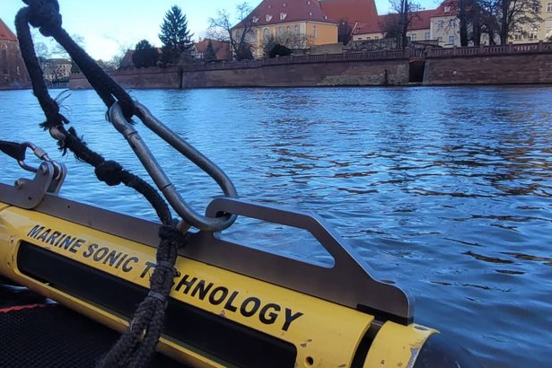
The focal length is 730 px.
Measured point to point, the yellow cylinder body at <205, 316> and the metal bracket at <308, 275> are 10.9 cm apart.
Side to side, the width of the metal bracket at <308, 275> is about 5.7 cm.
